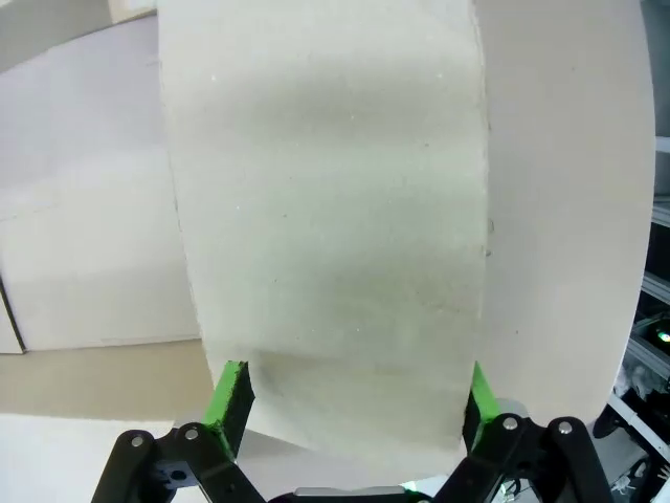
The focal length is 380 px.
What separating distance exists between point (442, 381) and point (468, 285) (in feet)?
0.116

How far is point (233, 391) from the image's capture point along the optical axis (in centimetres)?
12.2

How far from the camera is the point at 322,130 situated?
103mm

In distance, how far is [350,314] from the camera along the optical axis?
0.120m

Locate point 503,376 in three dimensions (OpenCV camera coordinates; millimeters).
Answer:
(159, 109, 325)

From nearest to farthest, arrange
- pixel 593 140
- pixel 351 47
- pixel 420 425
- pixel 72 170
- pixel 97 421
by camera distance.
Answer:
pixel 351 47, pixel 420 425, pixel 97 421, pixel 72 170, pixel 593 140

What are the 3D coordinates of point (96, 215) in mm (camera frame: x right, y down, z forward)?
(-174, -34, 236)

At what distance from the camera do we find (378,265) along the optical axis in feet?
0.365

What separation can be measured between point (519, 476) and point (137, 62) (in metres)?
0.296

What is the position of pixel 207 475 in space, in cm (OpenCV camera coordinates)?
(-3.3, 5.4, 8.2)

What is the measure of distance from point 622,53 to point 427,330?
34.1 cm

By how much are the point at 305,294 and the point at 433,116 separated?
6.8 cm

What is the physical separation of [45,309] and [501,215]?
383mm

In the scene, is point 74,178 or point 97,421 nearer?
point 97,421

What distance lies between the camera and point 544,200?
0.273m

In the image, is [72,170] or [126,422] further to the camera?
[72,170]

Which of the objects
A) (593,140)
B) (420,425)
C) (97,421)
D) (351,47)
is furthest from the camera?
(593,140)

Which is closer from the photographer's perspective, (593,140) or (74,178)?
(74,178)

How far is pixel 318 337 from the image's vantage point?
0.126 meters

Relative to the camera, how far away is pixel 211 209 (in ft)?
0.401

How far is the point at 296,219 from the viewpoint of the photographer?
0.374ft

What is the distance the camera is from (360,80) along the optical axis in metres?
0.095

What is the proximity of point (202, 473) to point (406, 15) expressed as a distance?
132mm
